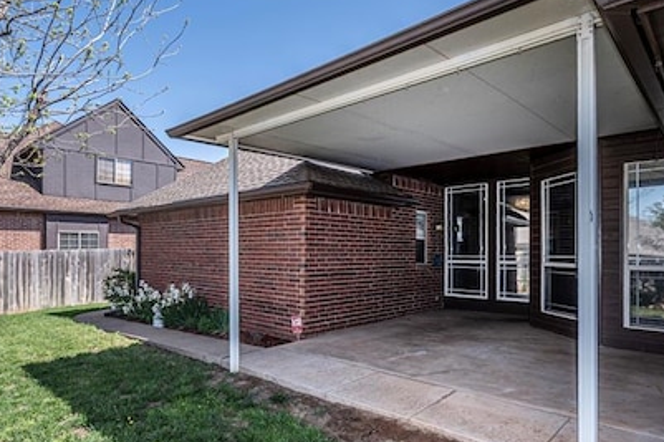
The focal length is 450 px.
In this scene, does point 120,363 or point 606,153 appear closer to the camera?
point 120,363

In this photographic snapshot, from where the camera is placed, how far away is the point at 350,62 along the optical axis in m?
3.70

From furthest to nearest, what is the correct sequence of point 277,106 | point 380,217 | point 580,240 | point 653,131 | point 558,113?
1. point 380,217
2. point 653,131
3. point 558,113
4. point 277,106
5. point 580,240

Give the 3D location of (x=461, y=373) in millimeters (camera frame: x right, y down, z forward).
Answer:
(1385, 1714, 5171)

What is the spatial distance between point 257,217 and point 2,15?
4.55m

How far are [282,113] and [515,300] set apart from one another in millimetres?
7183

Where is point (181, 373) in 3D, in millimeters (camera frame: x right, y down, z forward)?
(-1868, 1877, 5181)

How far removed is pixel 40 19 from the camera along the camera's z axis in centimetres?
562

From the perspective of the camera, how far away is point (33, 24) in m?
5.64

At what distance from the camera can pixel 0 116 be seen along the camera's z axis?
18.0 ft

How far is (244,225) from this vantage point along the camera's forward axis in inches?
310

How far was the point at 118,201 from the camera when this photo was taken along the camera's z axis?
17393 millimetres

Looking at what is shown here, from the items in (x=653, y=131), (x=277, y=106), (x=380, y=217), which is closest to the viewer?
(x=277, y=106)

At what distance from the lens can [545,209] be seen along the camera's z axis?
830 cm

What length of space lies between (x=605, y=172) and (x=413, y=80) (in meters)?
4.27

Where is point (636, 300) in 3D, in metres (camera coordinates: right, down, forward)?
(4.00, 1.10, 6.67)

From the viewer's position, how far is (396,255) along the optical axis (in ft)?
29.8

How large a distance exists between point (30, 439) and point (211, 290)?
5411mm

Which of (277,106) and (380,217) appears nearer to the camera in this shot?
(277,106)

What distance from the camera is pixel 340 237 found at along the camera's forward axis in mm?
7668

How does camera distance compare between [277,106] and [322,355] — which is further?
[322,355]

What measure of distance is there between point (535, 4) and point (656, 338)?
5413 millimetres

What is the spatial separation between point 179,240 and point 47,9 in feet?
16.7
